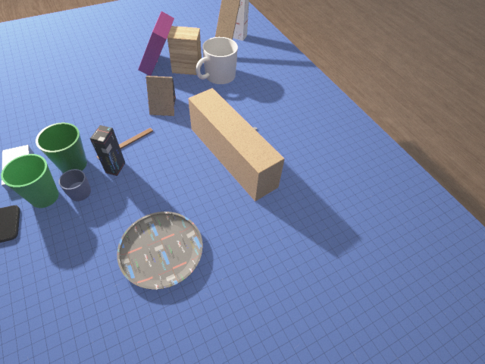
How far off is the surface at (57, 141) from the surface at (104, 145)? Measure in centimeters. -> 12.6 cm
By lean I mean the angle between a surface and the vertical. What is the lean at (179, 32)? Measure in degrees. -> 90 deg
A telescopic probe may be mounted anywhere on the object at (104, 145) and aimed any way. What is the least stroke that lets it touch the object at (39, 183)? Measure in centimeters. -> 7.7 cm
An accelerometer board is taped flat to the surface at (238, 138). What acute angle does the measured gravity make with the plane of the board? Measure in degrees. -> 90 deg
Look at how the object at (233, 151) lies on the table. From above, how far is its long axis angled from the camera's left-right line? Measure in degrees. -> 54 deg
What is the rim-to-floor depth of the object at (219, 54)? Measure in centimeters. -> 7.5 cm
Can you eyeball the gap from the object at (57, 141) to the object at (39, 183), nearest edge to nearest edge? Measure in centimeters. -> 1.2 cm
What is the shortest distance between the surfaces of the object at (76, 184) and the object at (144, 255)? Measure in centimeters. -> 11.1 cm
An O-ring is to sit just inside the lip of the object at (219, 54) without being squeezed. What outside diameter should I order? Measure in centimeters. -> 7.6 cm
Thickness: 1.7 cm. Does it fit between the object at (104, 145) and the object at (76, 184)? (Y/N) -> Y
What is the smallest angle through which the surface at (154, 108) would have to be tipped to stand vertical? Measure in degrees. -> 22 deg
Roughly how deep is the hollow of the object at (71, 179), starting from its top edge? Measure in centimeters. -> 3.3 cm
